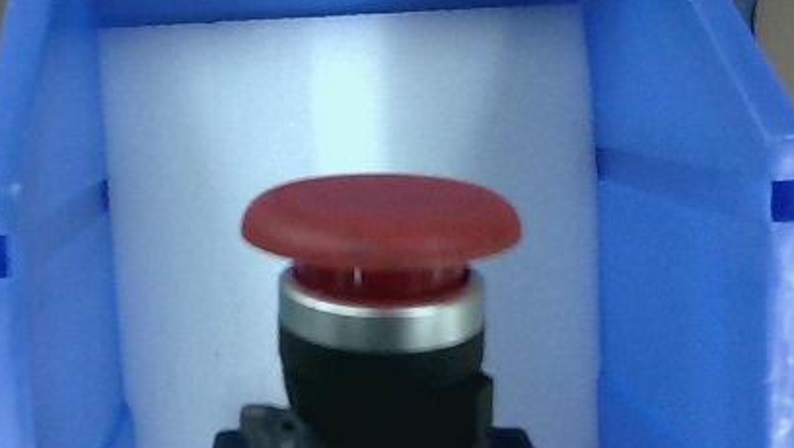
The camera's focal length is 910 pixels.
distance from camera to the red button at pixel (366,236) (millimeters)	136
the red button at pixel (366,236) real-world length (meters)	0.044
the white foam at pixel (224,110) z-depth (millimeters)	318
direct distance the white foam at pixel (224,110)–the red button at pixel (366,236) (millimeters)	188
